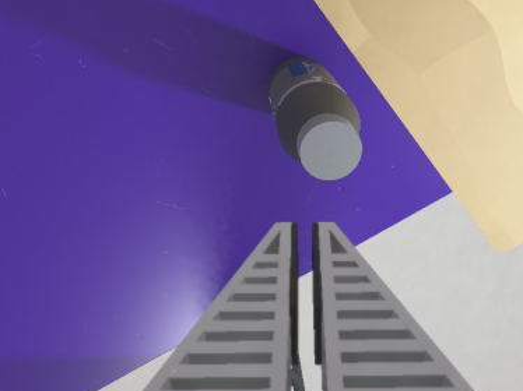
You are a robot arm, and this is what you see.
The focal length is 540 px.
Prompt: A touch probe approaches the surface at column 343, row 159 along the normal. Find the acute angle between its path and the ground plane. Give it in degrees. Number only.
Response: 90

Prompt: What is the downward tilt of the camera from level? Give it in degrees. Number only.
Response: 65

